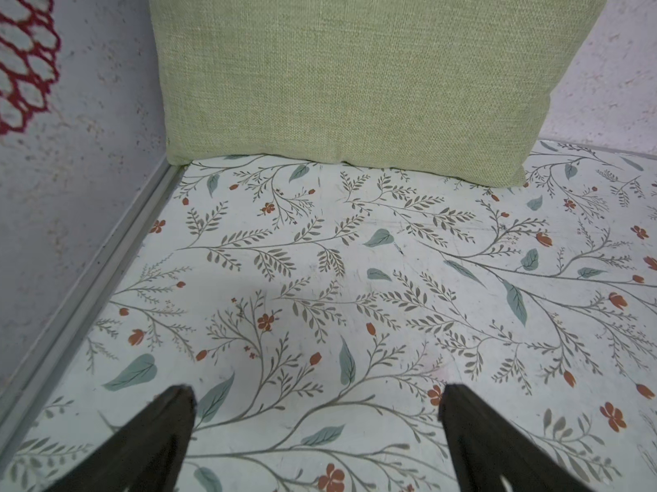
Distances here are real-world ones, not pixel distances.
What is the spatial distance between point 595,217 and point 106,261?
50.4 cm

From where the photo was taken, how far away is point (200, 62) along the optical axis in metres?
0.233

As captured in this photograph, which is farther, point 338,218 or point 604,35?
point 604,35

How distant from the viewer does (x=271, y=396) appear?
19.6 cm

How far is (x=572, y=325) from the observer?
24.1 cm

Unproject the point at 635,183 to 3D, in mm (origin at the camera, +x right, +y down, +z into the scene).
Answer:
(381, -73, 347)

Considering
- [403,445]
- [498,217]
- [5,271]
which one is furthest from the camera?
[498,217]

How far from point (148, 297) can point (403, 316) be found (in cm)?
21.2

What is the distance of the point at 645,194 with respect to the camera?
0.337m

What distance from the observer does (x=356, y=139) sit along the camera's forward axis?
0.902 feet

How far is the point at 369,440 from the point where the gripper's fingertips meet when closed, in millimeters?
120

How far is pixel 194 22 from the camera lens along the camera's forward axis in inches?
8.62

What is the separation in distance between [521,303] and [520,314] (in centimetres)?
1.1

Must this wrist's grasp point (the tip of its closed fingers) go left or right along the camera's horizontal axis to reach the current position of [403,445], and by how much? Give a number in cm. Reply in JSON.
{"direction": "right", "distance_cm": 5.1}

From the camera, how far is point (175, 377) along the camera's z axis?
197mm

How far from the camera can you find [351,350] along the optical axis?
0.217m

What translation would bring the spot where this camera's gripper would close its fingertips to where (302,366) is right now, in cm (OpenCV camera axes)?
(-1.8, 3.5, 11.3)

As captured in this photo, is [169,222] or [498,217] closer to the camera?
[169,222]

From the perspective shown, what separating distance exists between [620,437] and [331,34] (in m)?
0.352

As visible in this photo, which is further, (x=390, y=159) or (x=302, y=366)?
(x=390, y=159)

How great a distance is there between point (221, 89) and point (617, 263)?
16.26 inches

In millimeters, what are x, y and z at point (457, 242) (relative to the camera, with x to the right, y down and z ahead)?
(131, -4, 282)

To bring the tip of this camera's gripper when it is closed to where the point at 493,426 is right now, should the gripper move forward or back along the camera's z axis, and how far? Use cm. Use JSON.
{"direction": "back", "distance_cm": 1.7}

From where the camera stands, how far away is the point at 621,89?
35.3 cm

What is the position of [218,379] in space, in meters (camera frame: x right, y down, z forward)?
(-0.079, 0.090, 0.199)

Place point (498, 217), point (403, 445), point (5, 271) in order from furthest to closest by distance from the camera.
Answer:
point (498, 217) → point (5, 271) → point (403, 445)

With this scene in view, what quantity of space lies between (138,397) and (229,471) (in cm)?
7.8
